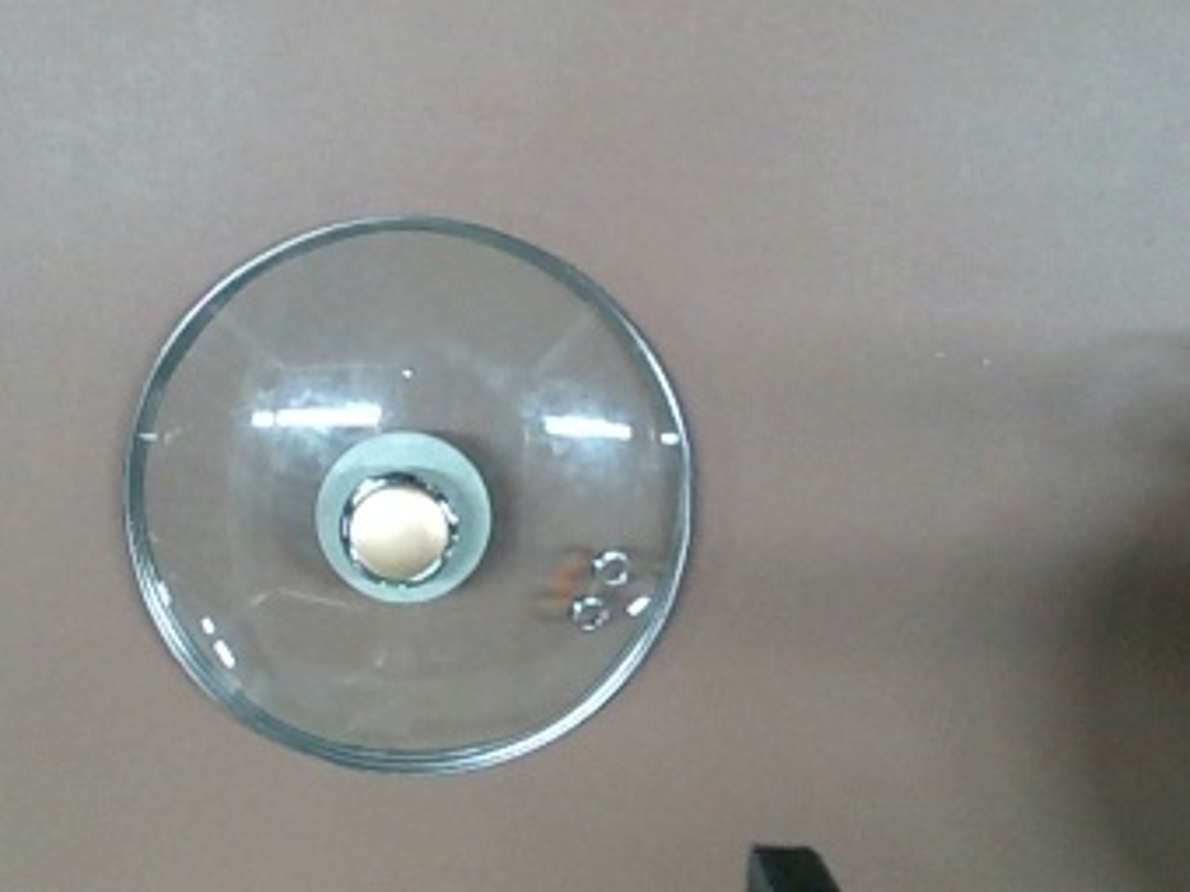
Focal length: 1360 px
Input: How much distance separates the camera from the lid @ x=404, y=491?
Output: 52.2 centimeters from the camera.
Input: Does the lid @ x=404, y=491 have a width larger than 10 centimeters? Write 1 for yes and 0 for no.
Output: 1
